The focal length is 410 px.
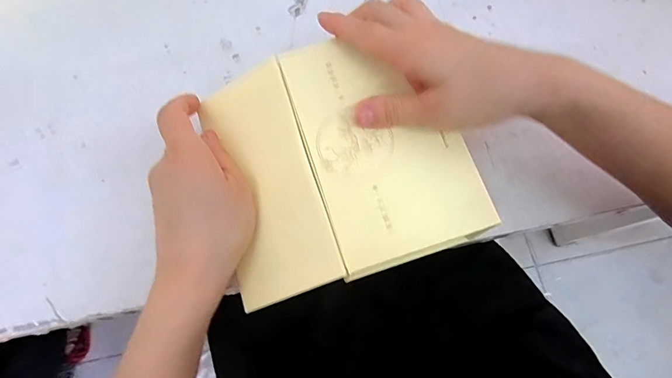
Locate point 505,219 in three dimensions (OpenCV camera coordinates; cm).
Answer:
(13.1, 2.3, 31.3)

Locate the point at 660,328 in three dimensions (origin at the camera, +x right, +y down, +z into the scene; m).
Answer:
(0.751, 0.323, 0.941)

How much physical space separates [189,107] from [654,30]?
1.314 ft

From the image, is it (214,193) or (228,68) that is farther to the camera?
(228,68)

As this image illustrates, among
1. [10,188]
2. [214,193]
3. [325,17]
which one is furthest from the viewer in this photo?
[10,188]

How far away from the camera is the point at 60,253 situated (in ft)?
0.994

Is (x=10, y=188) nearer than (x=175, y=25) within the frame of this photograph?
Yes

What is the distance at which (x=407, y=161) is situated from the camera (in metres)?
0.262

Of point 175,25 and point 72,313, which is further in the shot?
point 175,25

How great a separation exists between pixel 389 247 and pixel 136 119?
236 mm

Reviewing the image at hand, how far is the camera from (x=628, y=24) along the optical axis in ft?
1.174

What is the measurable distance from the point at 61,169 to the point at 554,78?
35.5 centimetres

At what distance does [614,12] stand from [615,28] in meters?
0.017

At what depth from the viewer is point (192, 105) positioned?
0.293 m

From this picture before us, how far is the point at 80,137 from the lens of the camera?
0.330 meters

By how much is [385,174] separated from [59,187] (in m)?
0.255

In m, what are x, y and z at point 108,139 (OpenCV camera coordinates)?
(-0.185, -0.040, 0.330)

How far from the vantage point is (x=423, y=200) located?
25.4 cm

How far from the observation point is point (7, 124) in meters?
0.335

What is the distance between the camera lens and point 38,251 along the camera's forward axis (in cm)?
30.3

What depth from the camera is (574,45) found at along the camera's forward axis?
35.3 cm

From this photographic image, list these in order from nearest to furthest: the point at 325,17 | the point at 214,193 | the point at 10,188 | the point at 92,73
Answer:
1. the point at 214,193
2. the point at 325,17
3. the point at 10,188
4. the point at 92,73

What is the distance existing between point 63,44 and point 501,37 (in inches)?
15.15
